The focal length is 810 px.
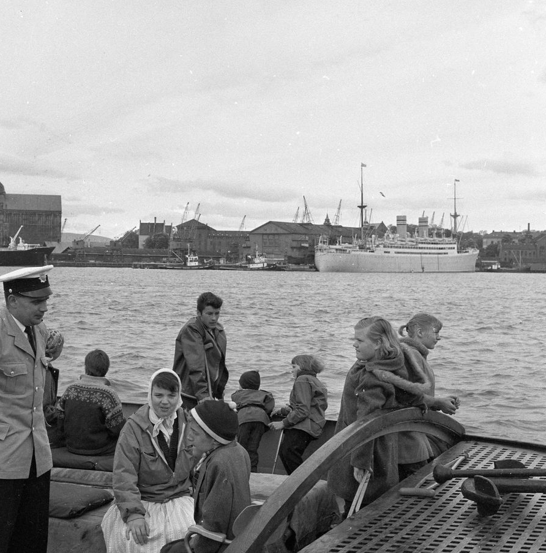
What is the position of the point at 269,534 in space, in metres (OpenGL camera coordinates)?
(-0.02, -1.02, -3.19)

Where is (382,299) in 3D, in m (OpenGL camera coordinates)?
(9.08, -1.95, -67.60)

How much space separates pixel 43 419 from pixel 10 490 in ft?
1.35

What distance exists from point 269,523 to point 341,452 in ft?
2.51

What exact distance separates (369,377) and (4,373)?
6.66ft

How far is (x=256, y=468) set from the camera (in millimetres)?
7693

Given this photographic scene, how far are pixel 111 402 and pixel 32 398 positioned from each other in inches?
69.1

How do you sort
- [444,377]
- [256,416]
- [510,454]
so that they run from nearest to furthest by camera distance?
[510,454], [256,416], [444,377]

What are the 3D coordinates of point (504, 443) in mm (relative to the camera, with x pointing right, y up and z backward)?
(1668, -1205, -5890)

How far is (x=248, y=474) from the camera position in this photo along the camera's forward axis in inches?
147

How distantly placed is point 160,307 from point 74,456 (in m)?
48.3

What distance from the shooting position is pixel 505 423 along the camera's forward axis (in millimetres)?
19606

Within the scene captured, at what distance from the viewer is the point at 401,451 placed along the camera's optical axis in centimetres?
504

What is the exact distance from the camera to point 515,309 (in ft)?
199

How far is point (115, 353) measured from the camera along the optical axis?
1156 inches

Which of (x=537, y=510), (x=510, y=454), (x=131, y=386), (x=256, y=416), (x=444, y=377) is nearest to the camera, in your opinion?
(x=537, y=510)

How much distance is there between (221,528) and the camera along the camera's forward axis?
11.6 ft

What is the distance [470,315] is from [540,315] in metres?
5.11

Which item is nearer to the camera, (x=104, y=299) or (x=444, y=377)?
(x=444, y=377)

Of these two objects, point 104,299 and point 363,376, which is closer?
point 363,376

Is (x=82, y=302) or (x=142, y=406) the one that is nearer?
(x=142, y=406)

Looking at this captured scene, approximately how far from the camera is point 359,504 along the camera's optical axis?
460cm

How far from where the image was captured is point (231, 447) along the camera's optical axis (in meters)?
3.68
